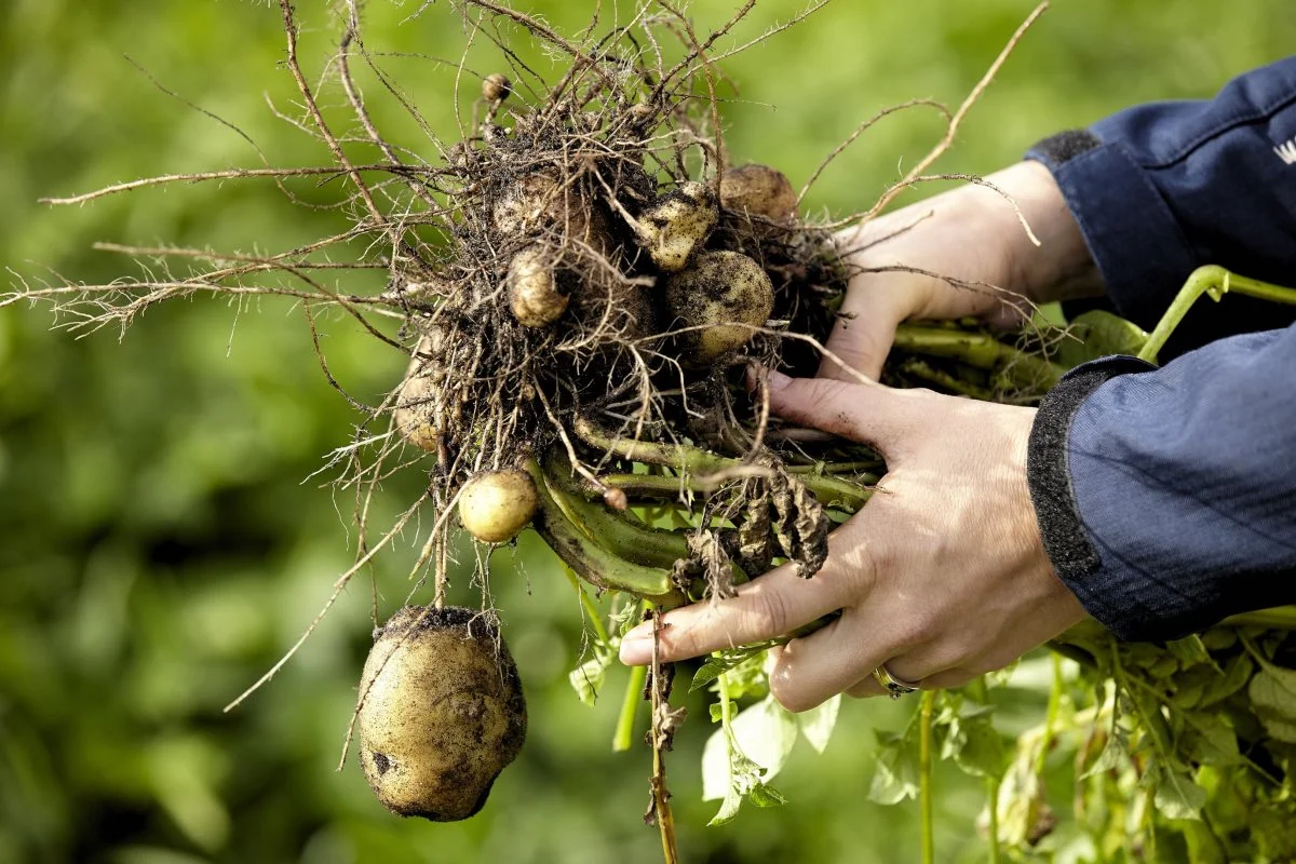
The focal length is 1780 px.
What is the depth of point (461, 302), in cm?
73.0
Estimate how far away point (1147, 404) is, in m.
0.699
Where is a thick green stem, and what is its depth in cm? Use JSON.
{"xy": [701, 467], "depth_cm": 71.8}
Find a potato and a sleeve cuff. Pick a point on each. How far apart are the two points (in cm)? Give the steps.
Potato: at (440, 713), depth ≈ 72.7 cm
Sleeve cuff: at (1061, 488), depth ≈ 70.5 cm
Offset in the image plane ≈ 26.5 cm
Depth offset = 72.7 - 70.5 = 2.2 cm
Total distance = √(offset in the image plane² + depth offset²) = √(26.5² + 2.2²) = 26.6 cm
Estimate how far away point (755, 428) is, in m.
0.750
